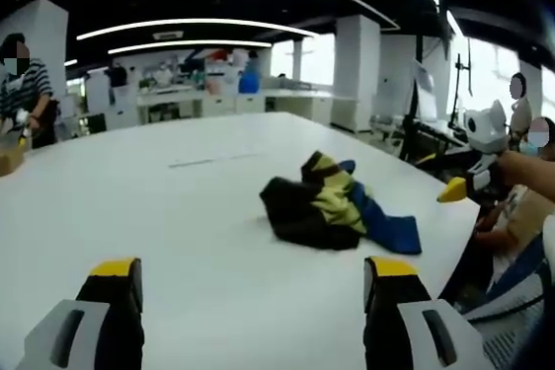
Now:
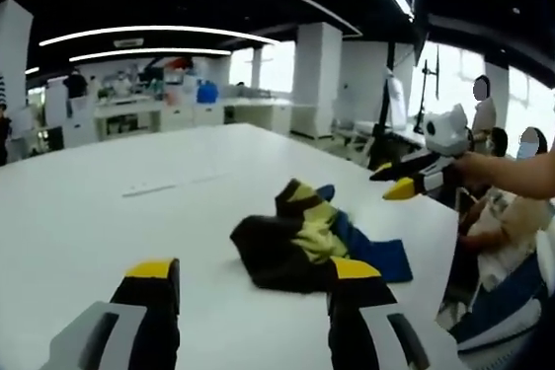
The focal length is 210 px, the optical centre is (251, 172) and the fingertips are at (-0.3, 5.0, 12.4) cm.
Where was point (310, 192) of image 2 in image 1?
[330, 163]
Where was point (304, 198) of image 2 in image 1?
[325, 167]
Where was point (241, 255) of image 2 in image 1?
[267, 211]
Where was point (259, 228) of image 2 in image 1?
[283, 189]
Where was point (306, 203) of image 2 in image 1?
[327, 172]
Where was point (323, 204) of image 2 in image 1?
[341, 173]
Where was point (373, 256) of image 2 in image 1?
[388, 228]
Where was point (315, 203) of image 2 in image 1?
[334, 172]
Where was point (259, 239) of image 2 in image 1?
[282, 198]
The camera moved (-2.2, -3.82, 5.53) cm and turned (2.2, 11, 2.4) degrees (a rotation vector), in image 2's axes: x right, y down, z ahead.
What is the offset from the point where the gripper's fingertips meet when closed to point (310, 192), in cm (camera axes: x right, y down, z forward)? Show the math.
In image 1: (330, 163)
Lens distortion: too large to triangulate
Depth by eye ≈ 31.3 cm
Right of the camera ≈ 9.0 cm
Down from the camera ≈ 3.2 cm
From the fingertips = (right, down, depth) - fingertips = (9.0, 3.2, 31.3) - (-0.3, 5.0, 12.4) = (9.3, -1.8, 18.9) cm
Between the fingers? no
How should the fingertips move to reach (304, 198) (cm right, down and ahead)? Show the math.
In image 1: (325, 167)
Lens distortion: too large to triangulate
Depth by eye ≈ 31.4 cm
Right of the camera ≈ 8.1 cm
Down from the camera ≈ 4.1 cm
From the fingertips = (right, down, depth) - fingertips = (8.1, 4.1, 31.4) - (-0.3, 5.0, 12.4) = (8.4, -0.9, 19.0) cm
Between the fingers? no
